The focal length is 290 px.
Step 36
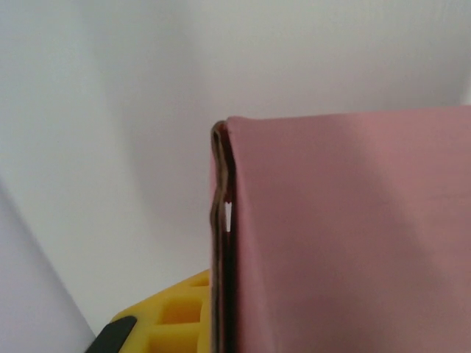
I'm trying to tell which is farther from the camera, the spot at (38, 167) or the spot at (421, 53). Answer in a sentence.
In terms of distance to the camera, between the spot at (38, 167) and the spot at (421, 53) the larger belongs to the spot at (38, 167).

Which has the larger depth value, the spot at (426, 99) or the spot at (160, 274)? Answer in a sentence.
Between the spot at (426, 99) and the spot at (160, 274), the greater distance from the camera belongs to the spot at (160, 274).

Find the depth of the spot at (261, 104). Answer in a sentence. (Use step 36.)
The distance between the lens and the spot at (261, 104) is 8.4 inches.

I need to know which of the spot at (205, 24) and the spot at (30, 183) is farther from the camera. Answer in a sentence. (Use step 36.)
Of the two, the spot at (205, 24) and the spot at (30, 183), the farther is the spot at (30, 183).

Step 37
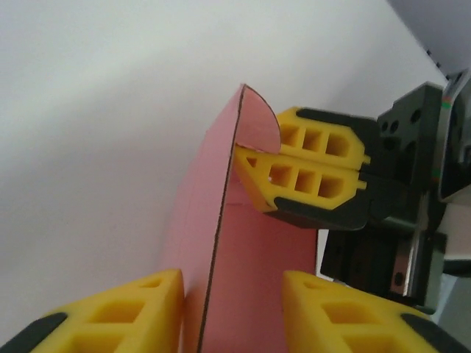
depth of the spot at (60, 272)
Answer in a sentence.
The spot at (60, 272) sits 7.9 inches from the camera.

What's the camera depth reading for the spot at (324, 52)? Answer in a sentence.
In camera coordinates, the spot at (324, 52) has a depth of 15.4 inches.

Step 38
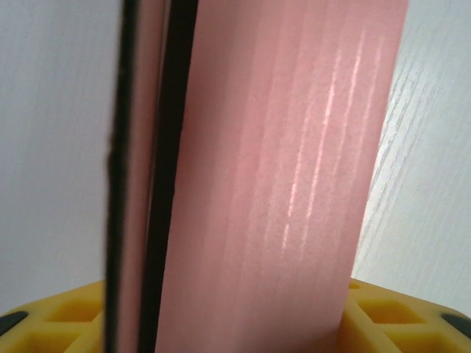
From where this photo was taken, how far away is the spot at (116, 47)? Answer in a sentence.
From the viewpoint of this photo, the spot at (116, 47) is 6.0 inches away.

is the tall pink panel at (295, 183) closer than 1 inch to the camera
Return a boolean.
False

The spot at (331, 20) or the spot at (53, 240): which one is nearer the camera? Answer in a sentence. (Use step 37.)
Of the spot at (331, 20) and the spot at (53, 240), nearest the camera position is the spot at (53, 240).

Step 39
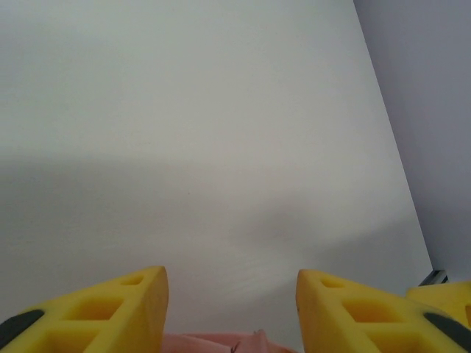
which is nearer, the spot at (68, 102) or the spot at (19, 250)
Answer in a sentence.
Comparing the spot at (68, 102) and the spot at (19, 250), the smaller distance from the camera belongs to the spot at (19, 250).

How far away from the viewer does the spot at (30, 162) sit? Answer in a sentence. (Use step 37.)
From the lens, the spot at (30, 162) is about 8.3 inches away.

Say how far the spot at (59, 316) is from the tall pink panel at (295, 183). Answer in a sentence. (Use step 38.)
The vector from the spot at (59, 316) to the tall pink panel at (295, 183) has a length of 2.4 inches.

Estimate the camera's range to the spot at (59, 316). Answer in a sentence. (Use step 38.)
The spot at (59, 316) is at a depth of 2.6 inches.

